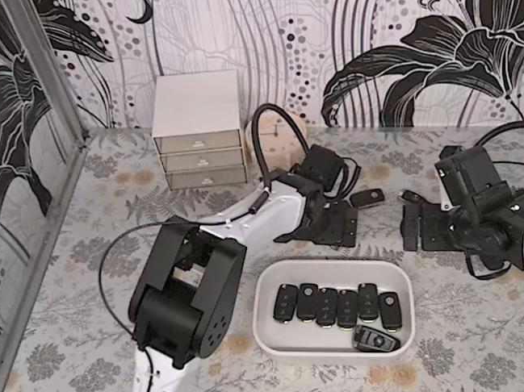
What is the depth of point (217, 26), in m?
1.084
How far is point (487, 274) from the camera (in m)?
0.746
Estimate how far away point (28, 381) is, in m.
0.906
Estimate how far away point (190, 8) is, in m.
1.055
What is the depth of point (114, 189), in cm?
114.3
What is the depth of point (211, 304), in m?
0.590
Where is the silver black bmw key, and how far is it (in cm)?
(365, 336), 92.6 cm
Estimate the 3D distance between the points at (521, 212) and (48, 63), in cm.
90.8
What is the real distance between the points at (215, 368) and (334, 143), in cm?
51.7
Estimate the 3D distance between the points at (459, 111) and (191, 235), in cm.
78.1
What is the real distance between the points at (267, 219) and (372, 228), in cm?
40.3
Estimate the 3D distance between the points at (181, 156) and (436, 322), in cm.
54.0
